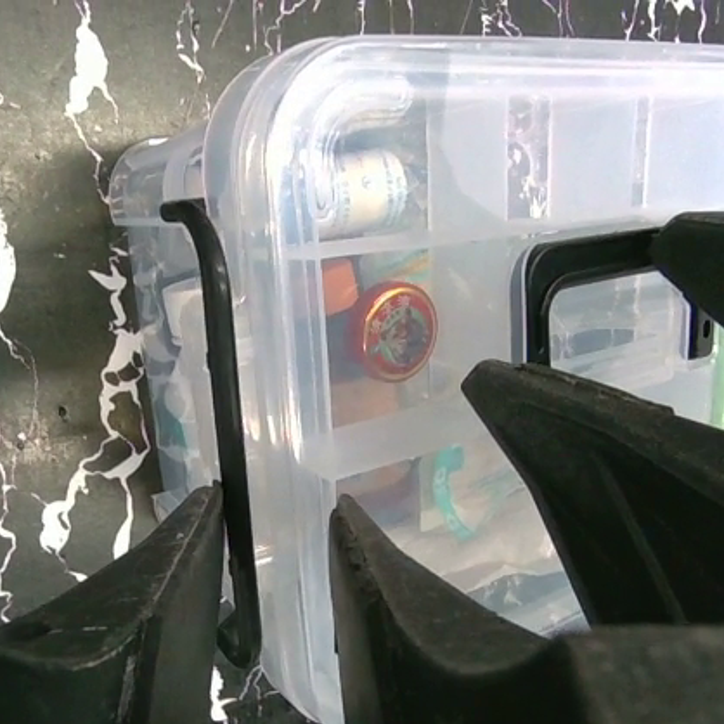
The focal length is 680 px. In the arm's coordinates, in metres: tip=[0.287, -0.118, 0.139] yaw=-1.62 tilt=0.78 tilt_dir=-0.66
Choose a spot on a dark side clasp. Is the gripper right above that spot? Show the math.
Dark side clasp: pixel (227, 432)
Going straight down, the gripper lands at: (272, 505)
Offset right in the image ≈ -0.011 m
Offset up in the image ≈ 0.018 m
Image right, in the arm's axes = (cos(yaw), sin(yaw)) = (cos(-1.62), sin(-1.62)) = (-0.049, -0.999)
Image up, in the arm's axes = (-sin(yaw), cos(yaw)) = (0.999, -0.049)
Move = offset right × image right + offset up × image up = -0.011 × (-0.049, -0.999) + 0.018 × (0.999, -0.049) = (0.019, 0.010) m
Target = tip + move = (0.287, -0.118) + (0.019, 0.010) = (0.306, -0.108) m
Distance to move = √(0.019² + 0.010²) = 0.021 m
Lined up (within 0.02 m)? 0.021 ≥ 0.02, so no
